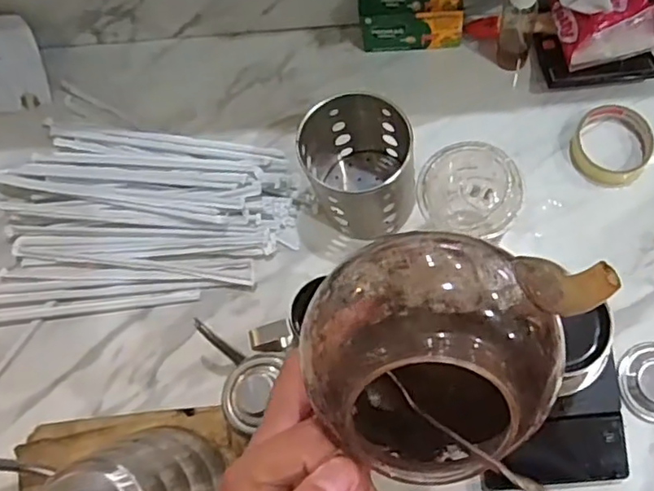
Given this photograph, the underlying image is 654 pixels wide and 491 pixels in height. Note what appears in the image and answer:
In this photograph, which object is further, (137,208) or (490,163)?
(137,208)

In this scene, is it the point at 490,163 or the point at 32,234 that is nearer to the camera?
the point at 490,163

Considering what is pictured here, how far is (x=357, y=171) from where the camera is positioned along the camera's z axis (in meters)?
0.652

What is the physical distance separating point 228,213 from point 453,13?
1.056ft

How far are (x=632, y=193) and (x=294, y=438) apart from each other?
1.587 ft

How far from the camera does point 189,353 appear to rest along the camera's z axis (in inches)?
24.68

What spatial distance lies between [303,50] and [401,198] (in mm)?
250

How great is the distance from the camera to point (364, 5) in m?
0.654

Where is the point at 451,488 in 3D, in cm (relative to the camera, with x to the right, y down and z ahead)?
(11.7, 22.2, 55.0)

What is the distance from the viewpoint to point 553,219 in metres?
0.597

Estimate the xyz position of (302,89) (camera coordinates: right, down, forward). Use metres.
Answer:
(-0.023, -0.180, 0.707)

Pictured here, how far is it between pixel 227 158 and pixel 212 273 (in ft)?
0.394

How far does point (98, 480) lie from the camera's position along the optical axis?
47.6cm

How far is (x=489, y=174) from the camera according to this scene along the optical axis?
1.612 ft

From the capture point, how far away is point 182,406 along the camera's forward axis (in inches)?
23.97

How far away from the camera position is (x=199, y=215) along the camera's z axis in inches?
24.87

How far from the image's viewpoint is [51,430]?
2.042ft

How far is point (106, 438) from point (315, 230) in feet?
0.879

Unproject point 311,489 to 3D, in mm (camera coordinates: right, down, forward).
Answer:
(-4, 94, 243)

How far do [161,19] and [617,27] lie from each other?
495 mm
